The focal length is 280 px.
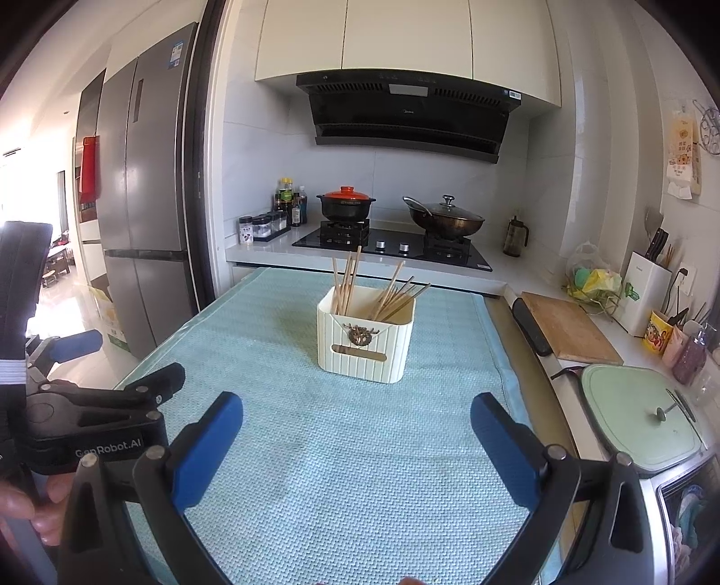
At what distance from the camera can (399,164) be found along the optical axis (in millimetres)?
1233

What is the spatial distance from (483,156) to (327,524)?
141.3 cm

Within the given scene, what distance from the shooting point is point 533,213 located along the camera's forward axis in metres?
1.032

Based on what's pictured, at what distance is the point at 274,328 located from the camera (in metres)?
0.624

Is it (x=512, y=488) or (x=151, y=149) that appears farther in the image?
(x=151, y=149)

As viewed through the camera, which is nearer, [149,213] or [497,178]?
[149,213]

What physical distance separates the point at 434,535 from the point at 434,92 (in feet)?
4.274

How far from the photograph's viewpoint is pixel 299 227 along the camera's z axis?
133.0 centimetres

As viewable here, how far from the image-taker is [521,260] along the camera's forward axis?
1.108 metres

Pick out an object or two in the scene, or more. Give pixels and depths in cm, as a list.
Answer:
- wooden board (566, 327): 53.2 cm
- holder (365, 342): 45.5 cm

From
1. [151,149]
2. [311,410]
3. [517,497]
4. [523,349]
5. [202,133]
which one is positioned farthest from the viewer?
[151,149]

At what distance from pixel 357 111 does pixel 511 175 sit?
818mm

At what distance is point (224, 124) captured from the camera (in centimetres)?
75.9

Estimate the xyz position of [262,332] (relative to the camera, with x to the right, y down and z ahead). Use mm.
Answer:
(-214, 48, 609)

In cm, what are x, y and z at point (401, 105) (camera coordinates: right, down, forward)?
(19.8, -89.2, 94.1)

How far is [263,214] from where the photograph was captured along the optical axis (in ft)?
3.743

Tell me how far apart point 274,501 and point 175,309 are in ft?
3.771

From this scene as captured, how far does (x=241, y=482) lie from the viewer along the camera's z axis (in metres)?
0.292
